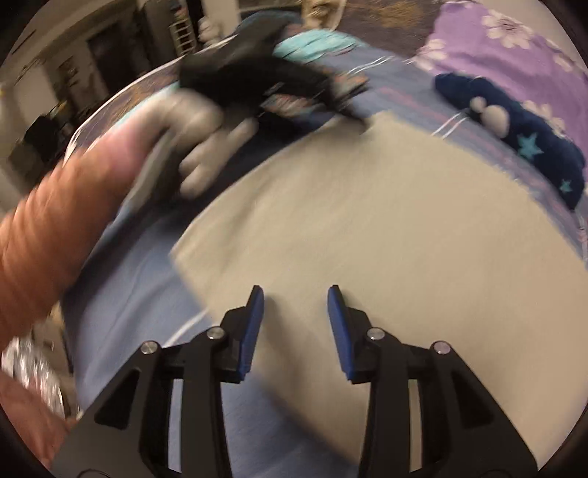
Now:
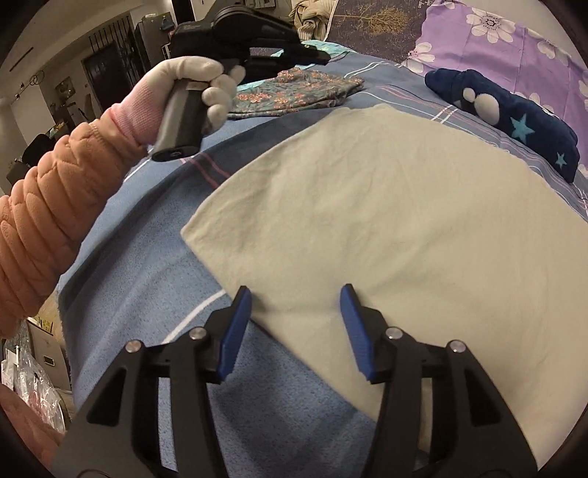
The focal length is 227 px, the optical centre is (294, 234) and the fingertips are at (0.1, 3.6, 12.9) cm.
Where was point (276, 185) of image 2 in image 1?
[262, 206]
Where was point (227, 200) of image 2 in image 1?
[213, 221]
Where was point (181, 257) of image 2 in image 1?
[170, 274]
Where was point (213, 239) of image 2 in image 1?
[199, 259]
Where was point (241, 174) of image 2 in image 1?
[228, 194]
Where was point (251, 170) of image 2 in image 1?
[238, 190]
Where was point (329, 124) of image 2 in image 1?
[323, 137]
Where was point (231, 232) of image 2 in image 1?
[216, 252]
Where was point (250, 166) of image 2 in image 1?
[237, 185]
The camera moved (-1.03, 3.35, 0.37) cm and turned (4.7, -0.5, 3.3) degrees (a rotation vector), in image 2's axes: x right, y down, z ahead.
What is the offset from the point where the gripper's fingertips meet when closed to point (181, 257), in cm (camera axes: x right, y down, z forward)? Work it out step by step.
Same point in image 1: (170, 274)
Lens distortion: too large to triangulate
Depth by eye ≈ 14.1 cm
Right of the camera ≈ -7.7 cm
Down from the camera ≈ 1.6 cm
Offset = (right, down, depth) − fingertips = (-7.7, 1.6, 14.1) − (0.1, 3.6, 12.9) = (-7.8, -2.0, 1.2) cm
Between the fingers? no
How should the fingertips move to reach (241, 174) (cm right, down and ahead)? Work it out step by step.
Same point in image 1: (228, 194)
Lens distortion: small
Without the rotation = (228, 194) rotated by (-4.7, 0.5, -3.3) degrees = (229, 217)
Parallax in y = 217 − 174 = 43 px
Pixels from centre = 217 − 234 = -17 px
Depth = (focal length × move down − pixels from centre × move ahead) / parallax = (227 × 3.35 − (-17) × 0.37) / 43 = (760.45 − (-6.29)) / 43 = 766.74 / 43 = 17.8 cm
Right of the camera ≈ -4.3 cm
Down from the camera ≈ -4.9 cm
Offset = (right, down, depth) − fingertips = (-4.3, -4.9, 17.8) − (0.1, 3.6, 12.9) = (-4.4, -8.5, 4.9) cm
Between the fingers? no
